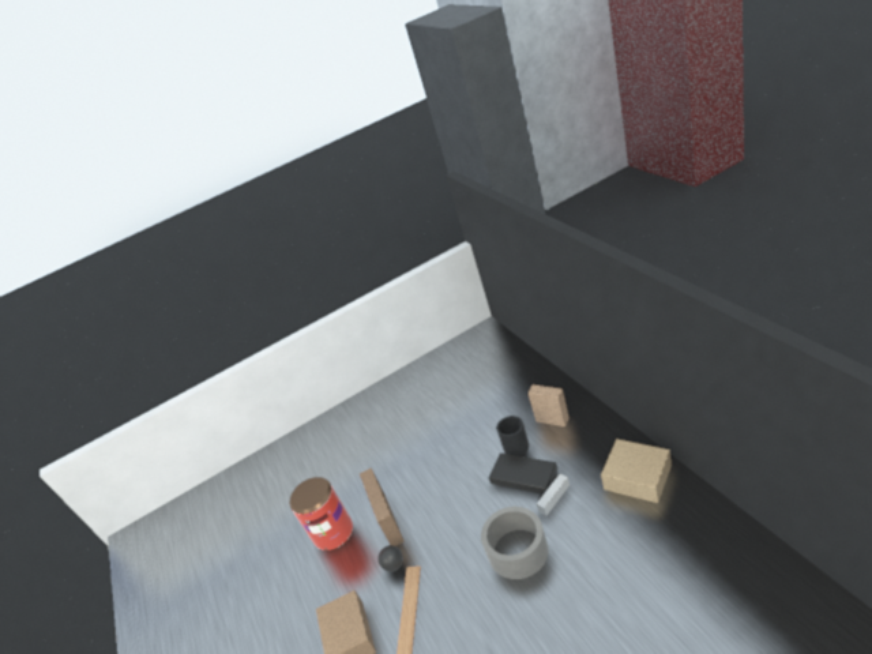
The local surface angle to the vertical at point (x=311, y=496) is 90 deg.
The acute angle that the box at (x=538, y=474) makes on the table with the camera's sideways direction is 26 deg.
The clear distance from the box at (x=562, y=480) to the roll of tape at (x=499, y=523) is 2.8 centimeters.
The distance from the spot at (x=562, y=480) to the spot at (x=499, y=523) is 12.8 centimeters.
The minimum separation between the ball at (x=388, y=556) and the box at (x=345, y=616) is 5.4 centimeters.
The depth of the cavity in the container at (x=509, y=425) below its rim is 5.1 centimeters.
